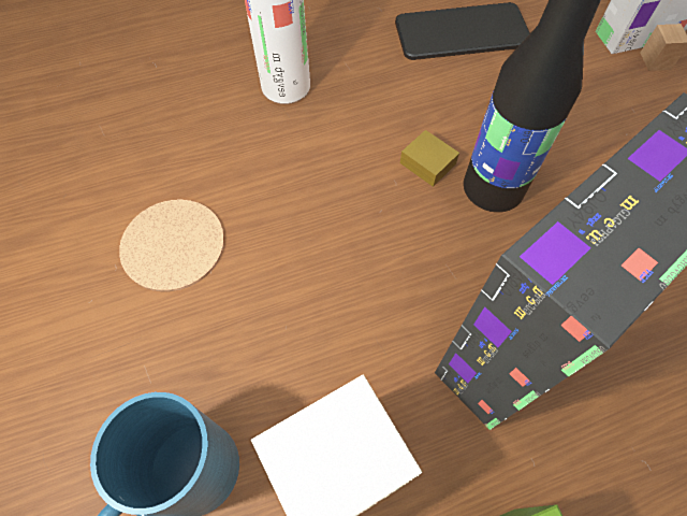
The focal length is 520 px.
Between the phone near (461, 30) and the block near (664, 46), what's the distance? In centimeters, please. 21.4
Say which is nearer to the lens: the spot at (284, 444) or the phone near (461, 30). spot at (284, 444)
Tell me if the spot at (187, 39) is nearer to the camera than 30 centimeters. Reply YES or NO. NO
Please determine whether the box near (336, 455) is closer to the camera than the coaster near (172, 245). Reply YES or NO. YES
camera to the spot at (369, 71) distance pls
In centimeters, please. 58.0
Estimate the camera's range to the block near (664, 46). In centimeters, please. 54.9
